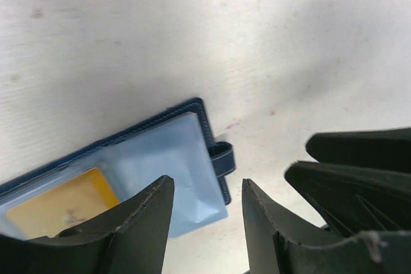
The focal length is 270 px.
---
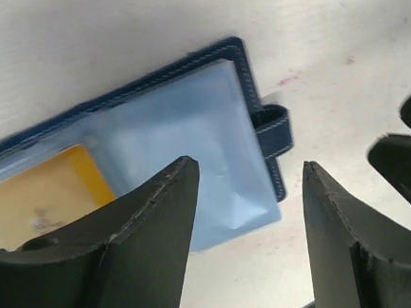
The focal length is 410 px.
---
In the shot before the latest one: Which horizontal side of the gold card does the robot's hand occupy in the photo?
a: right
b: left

a

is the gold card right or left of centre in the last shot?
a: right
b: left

b

